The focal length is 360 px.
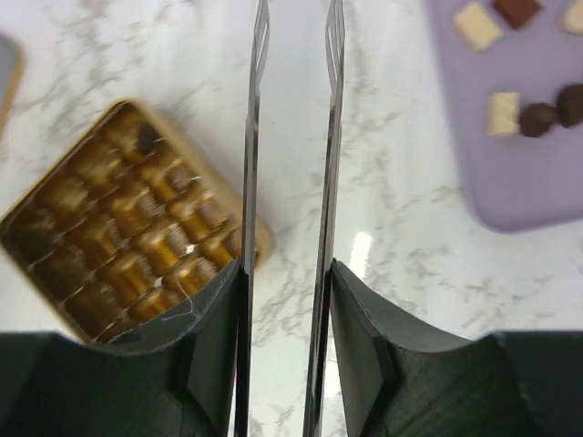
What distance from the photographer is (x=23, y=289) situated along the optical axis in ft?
1.214

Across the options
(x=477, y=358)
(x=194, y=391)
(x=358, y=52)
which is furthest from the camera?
(x=358, y=52)

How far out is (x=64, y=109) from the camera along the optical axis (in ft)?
1.150

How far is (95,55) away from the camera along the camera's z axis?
344 millimetres

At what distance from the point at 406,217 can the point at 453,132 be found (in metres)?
0.086

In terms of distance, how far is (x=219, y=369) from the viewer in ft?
0.311

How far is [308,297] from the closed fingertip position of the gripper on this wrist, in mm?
201

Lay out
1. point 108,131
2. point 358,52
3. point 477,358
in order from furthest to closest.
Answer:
point 358,52 > point 108,131 > point 477,358

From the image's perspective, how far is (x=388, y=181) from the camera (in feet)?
1.071

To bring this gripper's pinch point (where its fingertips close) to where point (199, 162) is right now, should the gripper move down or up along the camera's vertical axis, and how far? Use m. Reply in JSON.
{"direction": "up", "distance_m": 0.067}

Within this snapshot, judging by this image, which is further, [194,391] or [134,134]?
[134,134]

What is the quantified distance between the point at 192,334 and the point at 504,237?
327 mm

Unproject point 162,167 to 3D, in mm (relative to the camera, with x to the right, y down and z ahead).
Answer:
(-113, -46, 315)

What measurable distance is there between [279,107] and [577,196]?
27.5cm

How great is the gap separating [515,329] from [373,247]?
0.151 metres

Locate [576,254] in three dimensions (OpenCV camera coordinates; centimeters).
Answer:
(25.7, 3.2, 31.6)

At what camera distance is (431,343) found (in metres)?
0.066

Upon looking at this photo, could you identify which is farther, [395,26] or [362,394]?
[395,26]

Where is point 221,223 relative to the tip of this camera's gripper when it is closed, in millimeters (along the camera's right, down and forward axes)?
(-59, -17, 170)

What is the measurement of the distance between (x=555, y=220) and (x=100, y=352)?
37.0 cm

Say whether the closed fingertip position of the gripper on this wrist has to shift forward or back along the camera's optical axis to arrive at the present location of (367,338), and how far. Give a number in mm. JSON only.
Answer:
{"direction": "back", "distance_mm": 74}

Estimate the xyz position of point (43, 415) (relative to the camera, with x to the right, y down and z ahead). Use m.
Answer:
(-0.023, 0.019, 0.034)

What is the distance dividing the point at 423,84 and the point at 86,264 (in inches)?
13.74

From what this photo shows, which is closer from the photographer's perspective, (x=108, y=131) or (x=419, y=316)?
(x=108, y=131)

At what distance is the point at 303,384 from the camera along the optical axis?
1.141ft

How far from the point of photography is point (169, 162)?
0.314 metres

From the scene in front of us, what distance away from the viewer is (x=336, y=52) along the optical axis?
0.322 metres
